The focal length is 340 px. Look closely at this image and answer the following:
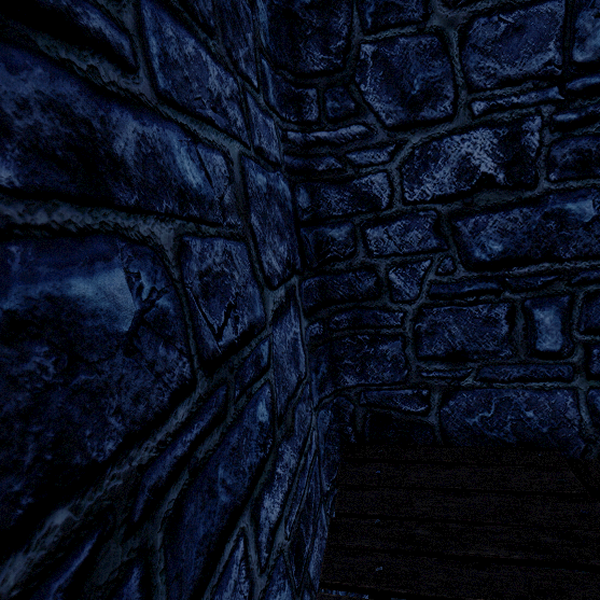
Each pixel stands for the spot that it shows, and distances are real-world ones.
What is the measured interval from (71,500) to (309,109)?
3.20 metres

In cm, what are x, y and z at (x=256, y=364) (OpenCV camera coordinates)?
(-23, 35, 186)

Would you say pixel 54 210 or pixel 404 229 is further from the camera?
pixel 404 229

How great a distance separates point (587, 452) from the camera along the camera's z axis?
3.21m

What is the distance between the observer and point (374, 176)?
3126 mm

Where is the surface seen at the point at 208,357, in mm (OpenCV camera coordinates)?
(-366, 226, 1379)

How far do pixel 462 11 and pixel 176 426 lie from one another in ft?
11.8

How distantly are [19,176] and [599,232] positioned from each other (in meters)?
3.71

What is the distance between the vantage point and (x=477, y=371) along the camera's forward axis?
3276 millimetres

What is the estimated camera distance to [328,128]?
3.10 meters

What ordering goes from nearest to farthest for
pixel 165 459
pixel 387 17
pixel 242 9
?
pixel 165 459 → pixel 242 9 → pixel 387 17

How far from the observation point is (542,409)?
10.6ft

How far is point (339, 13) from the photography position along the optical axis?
2.92 meters

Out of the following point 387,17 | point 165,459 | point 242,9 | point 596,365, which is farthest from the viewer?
point 596,365

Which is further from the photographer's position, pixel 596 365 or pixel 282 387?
pixel 596 365

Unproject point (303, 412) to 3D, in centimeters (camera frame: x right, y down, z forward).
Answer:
(2, 86, 268)

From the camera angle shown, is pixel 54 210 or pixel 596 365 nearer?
pixel 54 210

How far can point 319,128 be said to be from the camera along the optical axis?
3.09m

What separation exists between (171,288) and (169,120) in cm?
63

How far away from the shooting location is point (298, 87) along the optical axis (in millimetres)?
3009

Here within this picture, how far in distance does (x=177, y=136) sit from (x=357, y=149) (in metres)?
2.21

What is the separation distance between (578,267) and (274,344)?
2.67 metres

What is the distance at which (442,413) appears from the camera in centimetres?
343
